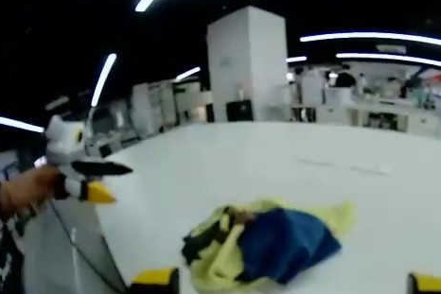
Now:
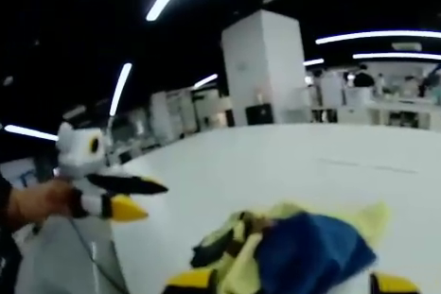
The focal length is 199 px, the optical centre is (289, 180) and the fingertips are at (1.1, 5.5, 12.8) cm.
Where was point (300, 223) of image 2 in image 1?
[276, 217]
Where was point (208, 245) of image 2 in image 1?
[196, 235]
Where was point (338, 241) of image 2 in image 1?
[308, 233]
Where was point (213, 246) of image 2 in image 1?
[200, 236]
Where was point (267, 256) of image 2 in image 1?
[249, 243]
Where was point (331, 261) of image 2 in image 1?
[302, 249]
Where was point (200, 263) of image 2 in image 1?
[190, 251]
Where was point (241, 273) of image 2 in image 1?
[228, 258]
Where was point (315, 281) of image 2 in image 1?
[287, 265]
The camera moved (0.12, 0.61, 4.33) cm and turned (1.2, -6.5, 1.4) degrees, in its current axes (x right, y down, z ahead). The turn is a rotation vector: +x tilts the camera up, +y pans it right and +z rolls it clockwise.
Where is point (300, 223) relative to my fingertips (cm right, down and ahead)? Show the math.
Same point in image 1: (276, 217)
Lens distortion: small
Corrected for the turn = (276, 217) rotated by (-1.2, 6.5, -1.4) degrees = (300, 221)
Parallax in y = 221 - 223 = -2 px, too small to triangulate
Depth by eye: about 24.9 cm
Right of the camera = (x - centre x) * depth / focal length = (300 - 289) * 24.9 / 199 = 1.4 cm
Down from the camera = (y - centre y) * depth / focal length = (223 - 180) * 24.9 / 199 = 5.4 cm
Offset = (right, down, depth) - fingertips = (1.4, 5.4, 24.9) - (1.1, 5.5, 12.8) = (0.3, -0.1, 12.1) cm
Would closing now pinch that exact spot? no
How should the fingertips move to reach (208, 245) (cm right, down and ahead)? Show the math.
Same point in image 1: (196, 235)
Lens distortion: too large to triangulate
Depth by eye: about 25.2 cm
Right of the camera: about -11.3 cm
Down from the camera: about 9.1 cm
Offset = (right, down, depth) - fingertips = (-11.3, 9.1, 25.2) - (1.1, 5.5, 12.8) = (-12.4, 3.6, 12.4) cm
Would closing now pinch that exact spot? no
